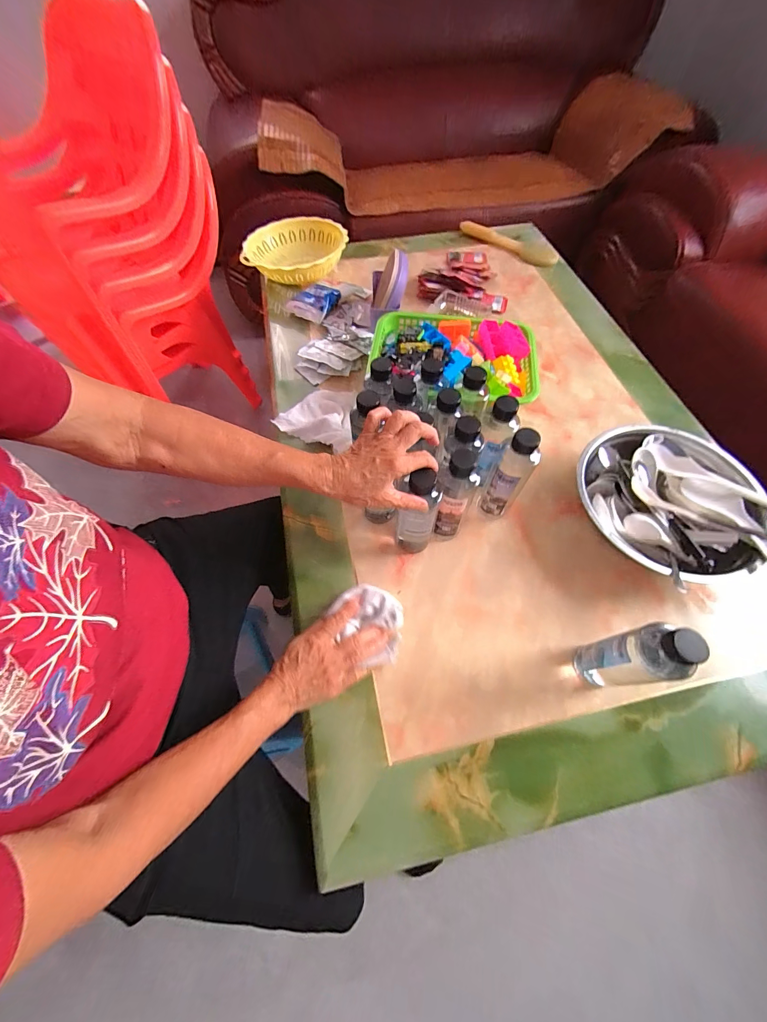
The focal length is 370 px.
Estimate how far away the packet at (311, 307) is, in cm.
83.3
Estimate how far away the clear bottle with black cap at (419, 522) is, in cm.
49.6
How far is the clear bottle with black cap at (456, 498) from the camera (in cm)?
50.6
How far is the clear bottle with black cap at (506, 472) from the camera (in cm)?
52.1
